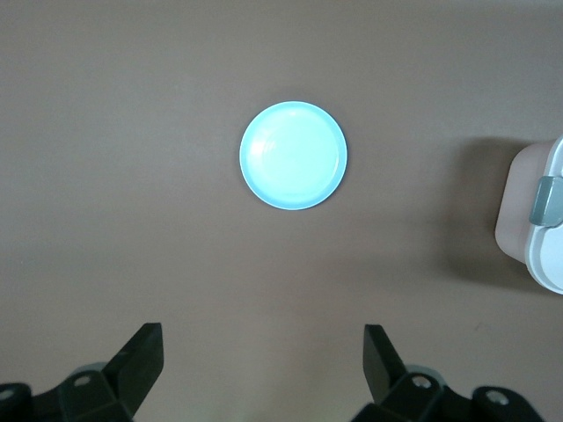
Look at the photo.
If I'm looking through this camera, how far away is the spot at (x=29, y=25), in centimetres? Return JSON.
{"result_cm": 60.8}
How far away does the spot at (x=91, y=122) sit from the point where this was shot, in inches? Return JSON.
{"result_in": 24.5}
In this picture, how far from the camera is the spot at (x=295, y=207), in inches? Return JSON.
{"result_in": 23.8}
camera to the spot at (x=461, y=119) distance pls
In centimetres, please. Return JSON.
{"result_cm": 57.9}
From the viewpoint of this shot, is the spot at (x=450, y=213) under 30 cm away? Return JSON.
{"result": false}
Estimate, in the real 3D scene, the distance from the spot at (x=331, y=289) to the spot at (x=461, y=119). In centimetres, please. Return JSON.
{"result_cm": 37.5}
